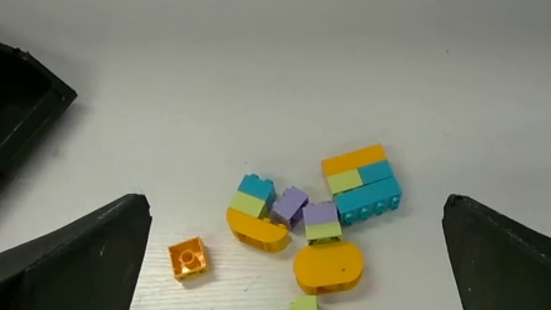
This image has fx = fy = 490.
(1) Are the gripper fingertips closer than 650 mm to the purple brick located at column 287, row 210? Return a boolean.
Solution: true
